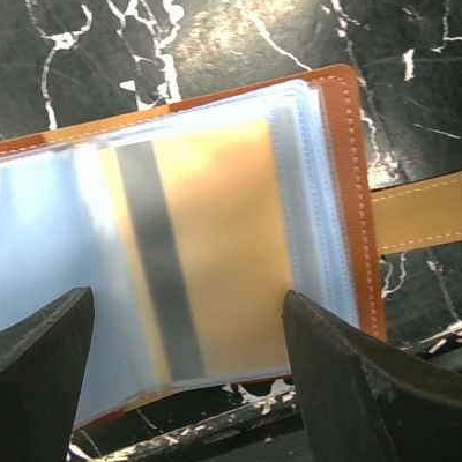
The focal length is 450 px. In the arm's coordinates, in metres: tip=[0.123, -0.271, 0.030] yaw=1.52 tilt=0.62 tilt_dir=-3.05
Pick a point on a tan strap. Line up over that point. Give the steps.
Tan strap: pixel (453, 208)
Going straight down, the gripper lands at: (187, 299)
Gap right in the picture ~ 0.083 m
Gap up in the picture ~ 0.032 m
Picture right, in the arm's axes = (cos(yaw), sin(yaw)) = (cos(1.52), sin(1.52)) = (0.051, 0.999)
Picture up, in the arm's axes = (-sin(yaw), cos(yaw)) = (-0.999, 0.051)
Move = gap right * picture right + gap up * picture up = 0.083 * (0.051, 0.999) + 0.032 * (-0.999, 0.051) = (-0.028, 0.085) m
Goal = tip + move = (0.123, -0.271) + (-0.028, 0.085) = (0.095, -0.186) m
Distance to move = sqrt((-0.028)**2 + 0.085**2) = 0.089 m
Lined up before moving (within 0.02 m)? 0.089 >= 0.02, so no
